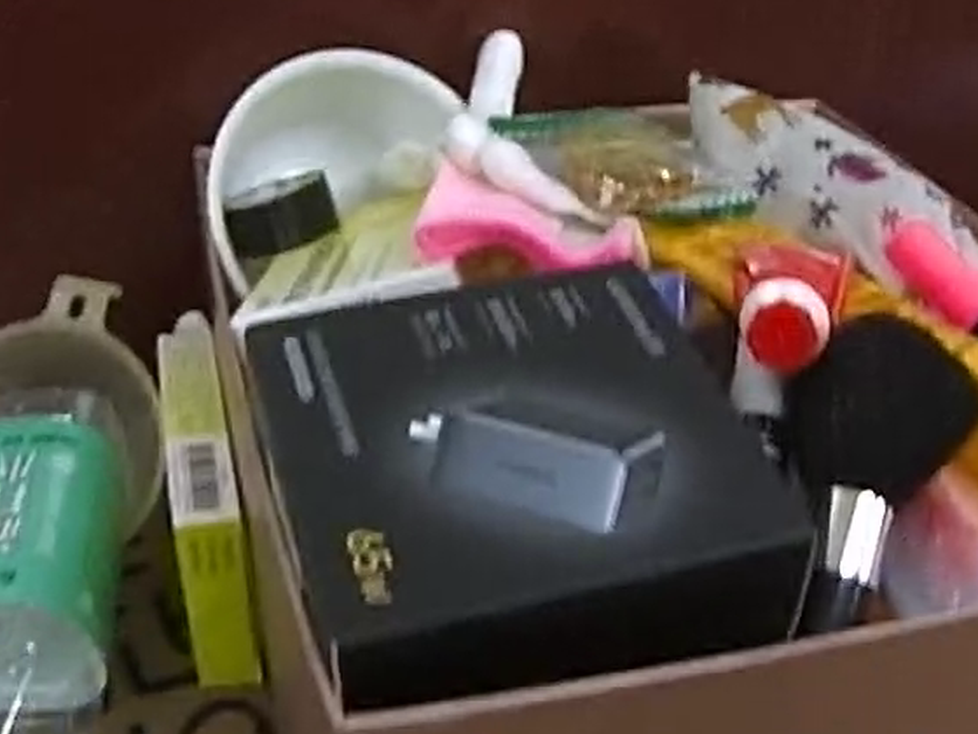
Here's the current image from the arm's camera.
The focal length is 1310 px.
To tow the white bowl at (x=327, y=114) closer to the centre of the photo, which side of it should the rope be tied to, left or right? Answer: right
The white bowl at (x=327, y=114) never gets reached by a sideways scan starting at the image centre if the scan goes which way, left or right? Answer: right
